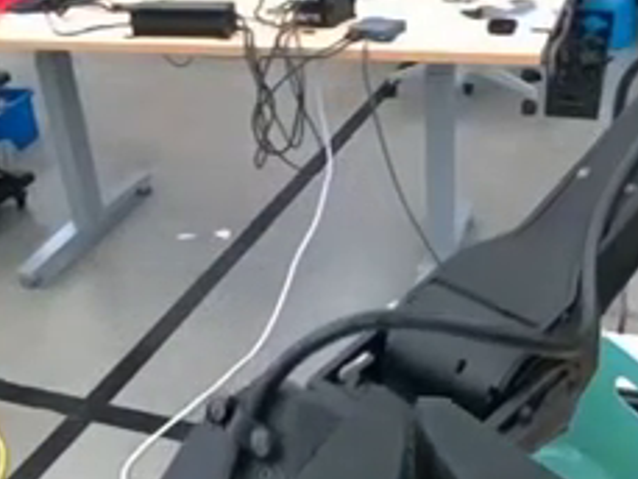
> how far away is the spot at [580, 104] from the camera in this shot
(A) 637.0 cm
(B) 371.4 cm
B
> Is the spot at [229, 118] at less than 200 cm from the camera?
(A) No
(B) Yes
A
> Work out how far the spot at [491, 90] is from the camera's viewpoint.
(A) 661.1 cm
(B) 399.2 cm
B
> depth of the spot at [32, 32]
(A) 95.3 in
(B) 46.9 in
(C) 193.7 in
A
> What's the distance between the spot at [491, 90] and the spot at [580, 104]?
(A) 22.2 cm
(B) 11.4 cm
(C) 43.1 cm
C
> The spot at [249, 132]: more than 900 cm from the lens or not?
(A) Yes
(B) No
B
